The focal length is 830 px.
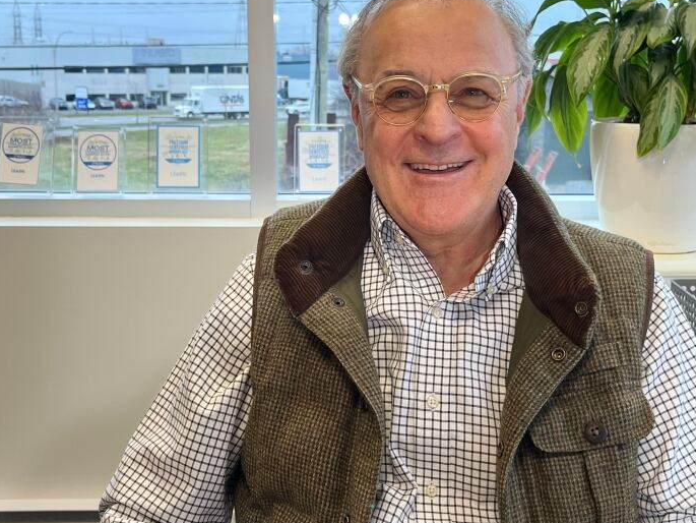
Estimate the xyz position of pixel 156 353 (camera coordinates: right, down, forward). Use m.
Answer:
(-0.59, 0.28, 2.58)

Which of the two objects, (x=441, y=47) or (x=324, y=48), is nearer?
(x=441, y=47)

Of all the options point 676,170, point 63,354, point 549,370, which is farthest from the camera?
point 63,354

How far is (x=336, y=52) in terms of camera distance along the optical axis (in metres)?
2.70

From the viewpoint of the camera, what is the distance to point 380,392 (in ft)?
4.29

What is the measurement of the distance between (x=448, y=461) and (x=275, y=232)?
0.49 metres

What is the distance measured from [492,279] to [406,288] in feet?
0.47

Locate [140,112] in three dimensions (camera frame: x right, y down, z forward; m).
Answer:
(-0.68, -0.49, 2.73)

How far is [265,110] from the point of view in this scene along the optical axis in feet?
8.54

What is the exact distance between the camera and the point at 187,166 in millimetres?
2709

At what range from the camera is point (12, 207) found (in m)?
2.64

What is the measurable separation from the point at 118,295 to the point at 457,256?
4.67 ft

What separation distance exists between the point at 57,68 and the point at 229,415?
1.76m

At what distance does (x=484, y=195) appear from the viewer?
1.37 meters

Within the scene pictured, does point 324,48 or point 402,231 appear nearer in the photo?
point 402,231

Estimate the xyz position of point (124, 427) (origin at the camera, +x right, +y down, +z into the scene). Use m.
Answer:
(-0.71, 0.52, 2.64)

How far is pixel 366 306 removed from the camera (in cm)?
140

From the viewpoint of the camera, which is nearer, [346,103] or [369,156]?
[369,156]

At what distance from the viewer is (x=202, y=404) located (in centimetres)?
139

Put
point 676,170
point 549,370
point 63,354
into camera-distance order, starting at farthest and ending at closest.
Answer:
1. point 63,354
2. point 676,170
3. point 549,370

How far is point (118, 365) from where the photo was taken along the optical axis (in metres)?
2.58

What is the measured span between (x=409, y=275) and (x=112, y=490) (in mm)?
612

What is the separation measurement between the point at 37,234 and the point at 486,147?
1656mm
